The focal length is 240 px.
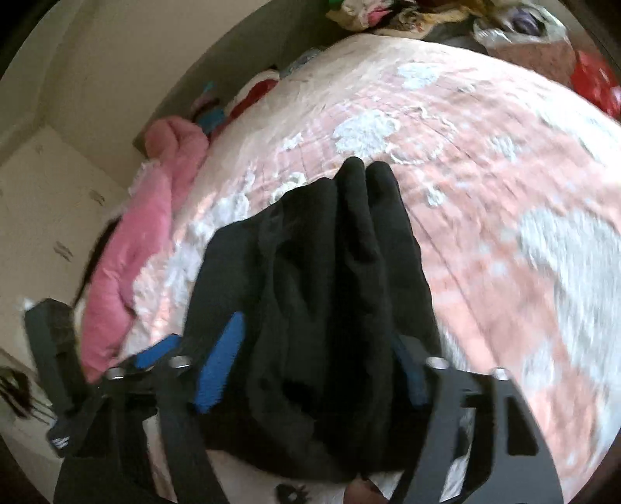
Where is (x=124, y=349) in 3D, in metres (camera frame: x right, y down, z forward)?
(-0.559, 0.288, 0.518)

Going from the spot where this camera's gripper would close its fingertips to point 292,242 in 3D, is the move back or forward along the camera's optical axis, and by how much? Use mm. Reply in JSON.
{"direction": "forward", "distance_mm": 34}

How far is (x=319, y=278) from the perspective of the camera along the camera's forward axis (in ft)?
0.453

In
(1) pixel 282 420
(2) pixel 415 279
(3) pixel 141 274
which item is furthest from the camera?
(3) pixel 141 274

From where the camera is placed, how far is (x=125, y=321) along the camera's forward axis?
56.8 cm

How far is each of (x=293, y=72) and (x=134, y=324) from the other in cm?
147.5

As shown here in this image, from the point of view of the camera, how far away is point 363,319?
110 millimetres

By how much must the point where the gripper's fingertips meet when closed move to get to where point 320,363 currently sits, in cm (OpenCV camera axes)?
(0.5, 2.0, -1.3)

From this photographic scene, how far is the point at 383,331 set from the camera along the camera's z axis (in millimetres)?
101

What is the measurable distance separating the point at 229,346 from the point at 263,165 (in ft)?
1.374

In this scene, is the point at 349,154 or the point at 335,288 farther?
the point at 349,154

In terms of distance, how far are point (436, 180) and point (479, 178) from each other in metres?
0.039

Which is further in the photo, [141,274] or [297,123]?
[141,274]

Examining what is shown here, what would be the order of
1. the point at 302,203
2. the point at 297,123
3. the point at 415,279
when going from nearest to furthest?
the point at 415,279
the point at 302,203
the point at 297,123

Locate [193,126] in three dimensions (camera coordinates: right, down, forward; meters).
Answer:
(-0.819, -0.915, 1.376)

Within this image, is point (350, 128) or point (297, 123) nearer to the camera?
point (350, 128)

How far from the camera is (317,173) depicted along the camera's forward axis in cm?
29.5

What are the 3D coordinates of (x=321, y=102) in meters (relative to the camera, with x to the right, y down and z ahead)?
(0.032, -0.361, 0.483)

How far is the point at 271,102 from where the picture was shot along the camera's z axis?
2.974 feet

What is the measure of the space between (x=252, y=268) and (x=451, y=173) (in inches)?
7.26

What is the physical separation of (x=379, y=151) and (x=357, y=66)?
503 millimetres

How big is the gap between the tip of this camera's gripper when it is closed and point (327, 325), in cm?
1.0

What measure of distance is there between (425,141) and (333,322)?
202mm

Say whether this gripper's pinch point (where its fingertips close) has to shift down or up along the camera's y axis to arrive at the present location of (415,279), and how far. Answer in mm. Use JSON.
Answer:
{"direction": "up", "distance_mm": 22}

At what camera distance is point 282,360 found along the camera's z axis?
0.121 m

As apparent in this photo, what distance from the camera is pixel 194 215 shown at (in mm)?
541

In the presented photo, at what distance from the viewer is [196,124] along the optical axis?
1.394 m
